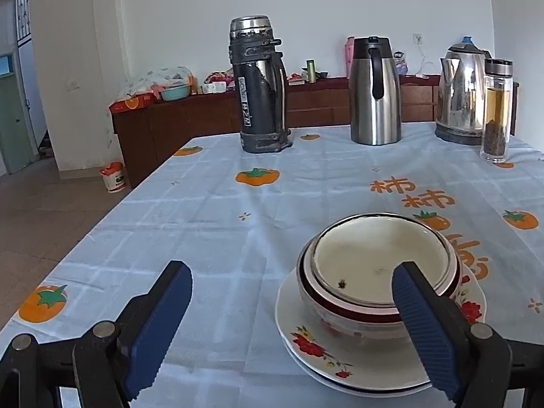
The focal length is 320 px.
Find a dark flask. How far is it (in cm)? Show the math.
Pixel: (259, 87)
Endpoints: (235, 87), (286, 80)
Size in pixels = sqrt((286 - 235)**2 + (87 - 80)**2) = 51 px
Actual size ~ 12.3 cm
Depth = focal length * actual size / size in pixels = 320 * 12.3 / 51 = 77.2 cm
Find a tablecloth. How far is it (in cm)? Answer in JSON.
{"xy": [236, 238], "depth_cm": 42.6}
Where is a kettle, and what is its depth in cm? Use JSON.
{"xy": [461, 97], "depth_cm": 67.8}
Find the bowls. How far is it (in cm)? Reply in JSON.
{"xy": [382, 274], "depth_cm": 26.6}
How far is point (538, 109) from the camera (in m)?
1.806
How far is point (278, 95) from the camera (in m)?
0.718
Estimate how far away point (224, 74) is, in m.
2.671
